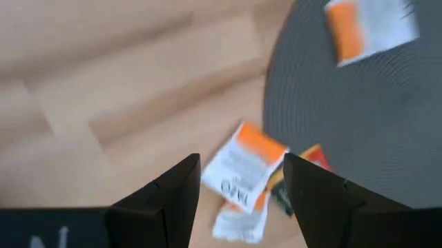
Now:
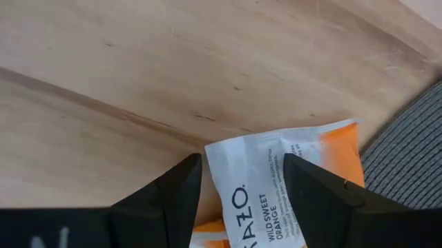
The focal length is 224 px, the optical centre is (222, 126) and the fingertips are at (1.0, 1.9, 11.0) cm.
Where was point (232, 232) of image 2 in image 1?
[233, 200]
